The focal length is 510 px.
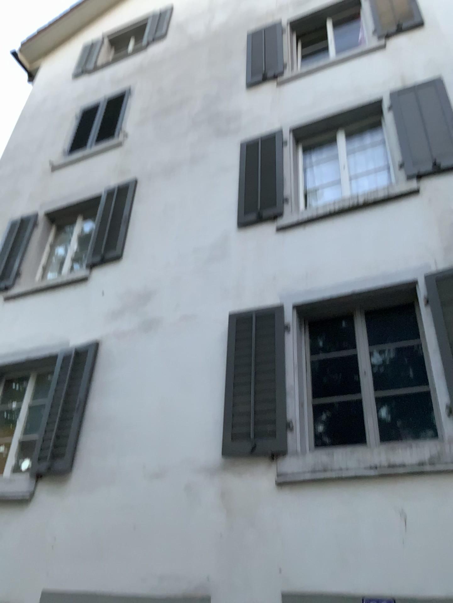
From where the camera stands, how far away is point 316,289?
4.70 meters

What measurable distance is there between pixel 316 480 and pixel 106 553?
6.20ft

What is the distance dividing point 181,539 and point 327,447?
4.44 ft

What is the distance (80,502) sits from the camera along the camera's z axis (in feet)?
15.1

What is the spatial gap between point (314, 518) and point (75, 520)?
2.19 metres

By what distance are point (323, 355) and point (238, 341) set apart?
775 mm

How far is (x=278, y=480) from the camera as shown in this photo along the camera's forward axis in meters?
3.83

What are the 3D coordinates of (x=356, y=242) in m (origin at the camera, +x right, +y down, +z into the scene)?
(1.24, -0.50, 4.80)

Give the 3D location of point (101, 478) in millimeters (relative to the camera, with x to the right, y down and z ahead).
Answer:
(-1143, 1686, 4664)

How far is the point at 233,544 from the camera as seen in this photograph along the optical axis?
376cm

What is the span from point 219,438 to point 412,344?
1.80 meters

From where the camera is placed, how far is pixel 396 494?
3443 millimetres

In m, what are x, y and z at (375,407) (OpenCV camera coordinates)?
(1.19, 0.90, 4.04)

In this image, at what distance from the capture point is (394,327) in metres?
4.34

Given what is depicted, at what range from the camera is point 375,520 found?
3.42 metres

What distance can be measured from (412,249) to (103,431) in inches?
133

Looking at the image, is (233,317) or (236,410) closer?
(236,410)

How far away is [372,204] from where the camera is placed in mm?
4938

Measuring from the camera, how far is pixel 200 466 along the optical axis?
4242 millimetres
